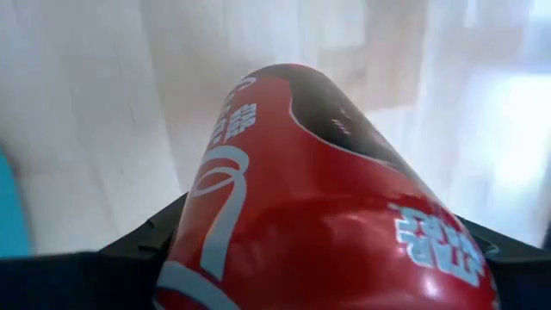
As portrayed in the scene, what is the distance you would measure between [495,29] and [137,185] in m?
0.29

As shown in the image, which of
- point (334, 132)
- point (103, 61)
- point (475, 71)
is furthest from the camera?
point (475, 71)

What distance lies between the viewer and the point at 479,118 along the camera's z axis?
0.779 ft

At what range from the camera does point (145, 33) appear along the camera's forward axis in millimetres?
160

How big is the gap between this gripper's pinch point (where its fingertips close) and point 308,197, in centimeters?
5.9

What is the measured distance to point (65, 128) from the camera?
0.17 m

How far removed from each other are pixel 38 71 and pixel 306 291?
0.611ft

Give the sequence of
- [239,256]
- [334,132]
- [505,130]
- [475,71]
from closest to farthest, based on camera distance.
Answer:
[239,256] < [334,132] < [475,71] < [505,130]

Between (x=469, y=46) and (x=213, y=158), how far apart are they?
0.23 metres

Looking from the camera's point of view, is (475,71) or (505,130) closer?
(475,71)

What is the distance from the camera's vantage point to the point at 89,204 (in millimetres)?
185

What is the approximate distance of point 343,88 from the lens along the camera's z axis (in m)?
0.20

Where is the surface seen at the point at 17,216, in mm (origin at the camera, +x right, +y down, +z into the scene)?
(-161, 39, 175)

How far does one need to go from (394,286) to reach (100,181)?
18.9 centimetres

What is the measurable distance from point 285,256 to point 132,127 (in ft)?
0.52

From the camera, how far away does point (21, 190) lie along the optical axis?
17.2cm

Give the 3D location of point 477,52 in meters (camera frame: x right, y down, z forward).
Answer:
(0.158, -0.079, 0.215)

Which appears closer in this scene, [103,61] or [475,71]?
[103,61]

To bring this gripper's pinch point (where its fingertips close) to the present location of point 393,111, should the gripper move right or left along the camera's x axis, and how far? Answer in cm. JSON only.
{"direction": "right", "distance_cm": 8.2}

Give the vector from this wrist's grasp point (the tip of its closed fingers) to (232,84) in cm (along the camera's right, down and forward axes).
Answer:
(-3.8, -6.4, 7.2)

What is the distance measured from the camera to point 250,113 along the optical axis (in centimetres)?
8.3

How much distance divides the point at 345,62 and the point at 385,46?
0.03 meters

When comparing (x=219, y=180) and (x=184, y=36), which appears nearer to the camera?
(x=219, y=180)

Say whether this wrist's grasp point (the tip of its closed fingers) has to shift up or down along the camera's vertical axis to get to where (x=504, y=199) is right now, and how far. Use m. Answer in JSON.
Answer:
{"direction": "down", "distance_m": 0.026}

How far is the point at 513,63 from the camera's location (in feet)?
0.74

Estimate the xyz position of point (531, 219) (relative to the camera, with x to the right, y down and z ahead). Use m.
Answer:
(0.276, 0.069, 0.297)

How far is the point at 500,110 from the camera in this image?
0.24 meters
